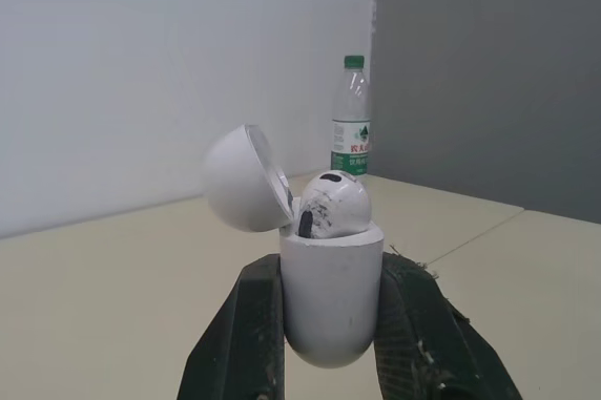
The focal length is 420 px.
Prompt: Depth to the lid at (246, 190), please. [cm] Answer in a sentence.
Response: The lid at (246, 190) lies at roughly 7.6 centimetres from the camera.

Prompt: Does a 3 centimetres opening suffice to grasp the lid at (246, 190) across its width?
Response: yes

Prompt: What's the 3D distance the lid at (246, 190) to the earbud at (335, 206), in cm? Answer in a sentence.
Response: Taking depth into account, the lid at (246, 190) and the earbud at (335, 206) are 1.7 centimetres apart.

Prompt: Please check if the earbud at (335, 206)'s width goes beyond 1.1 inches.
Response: no

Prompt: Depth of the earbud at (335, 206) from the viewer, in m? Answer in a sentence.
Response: The depth of the earbud at (335, 206) is 0.077 metres.

